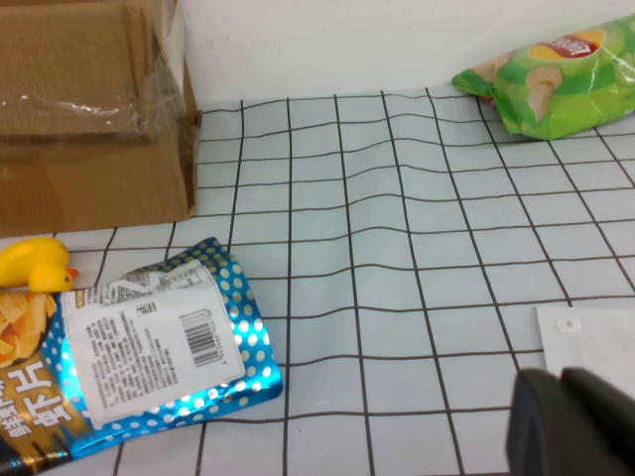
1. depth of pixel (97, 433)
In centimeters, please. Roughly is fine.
Approx. 34 centimeters
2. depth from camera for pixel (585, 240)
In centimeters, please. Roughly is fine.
Approx. 47 centimeters
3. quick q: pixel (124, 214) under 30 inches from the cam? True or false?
True
